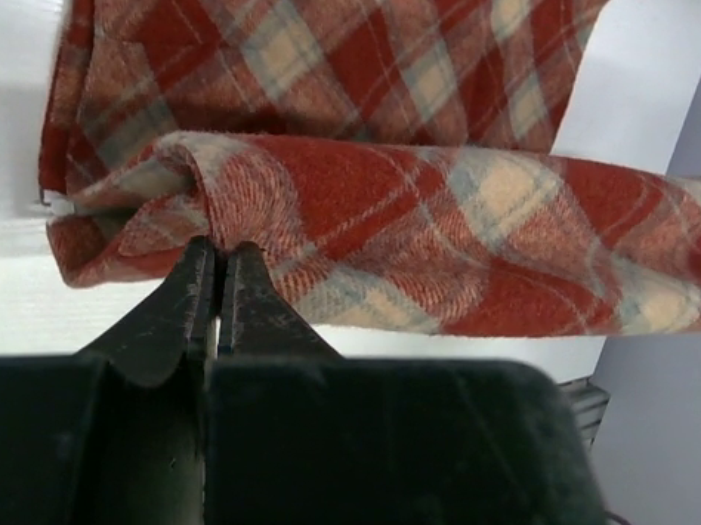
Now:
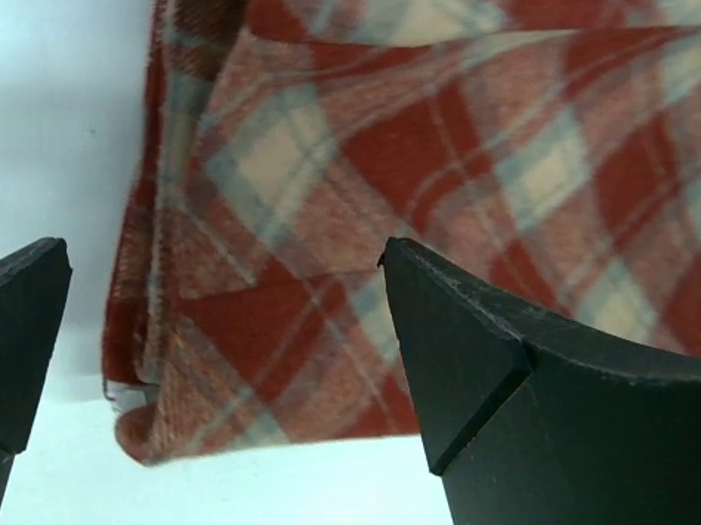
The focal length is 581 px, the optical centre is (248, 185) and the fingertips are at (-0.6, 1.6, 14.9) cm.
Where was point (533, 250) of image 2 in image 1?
[387, 20]
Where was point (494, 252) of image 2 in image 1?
[361, 18]
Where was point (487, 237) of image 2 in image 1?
[356, 4]
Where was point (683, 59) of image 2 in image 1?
out of view
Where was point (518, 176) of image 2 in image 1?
out of view
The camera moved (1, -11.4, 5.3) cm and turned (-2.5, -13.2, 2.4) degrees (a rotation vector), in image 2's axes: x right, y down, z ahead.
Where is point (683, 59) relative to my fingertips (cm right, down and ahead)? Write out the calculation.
In image 1: out of view, so can't triangulate
Depth by eye ≈ 25.9 cm
Right of the camera ≈ 19.7 cm
Down from the camera ≈ -5.7 cm
Offset = (right, down, depth) − fingertips = (19.7, -5.7, 25.9) − (-0.6, 1.6, 14.9) = (20.3, -7.3, 11.0) cm
Between the fingers? no
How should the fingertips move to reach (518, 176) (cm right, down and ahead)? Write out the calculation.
In image 1: out of view, so can't triangulate
Depth by eye ≈ 24.8 cm
Right of the camera = (x − centre x) × depth / focal length = (518 − 248) × 24.8 / 581 = 11.5 cm
Down from the camera = (y − centre y) × depth / focal length = (176 − 185) × 24.8 / 581 = -0.4 cm
Offset = (right, down, depth) − fingertips = (11.5, -0.4, 24.8) − (-0.6, 1.6, 14.9) = (12.1, -2.0, 9.9) cm
Between the fingers? no
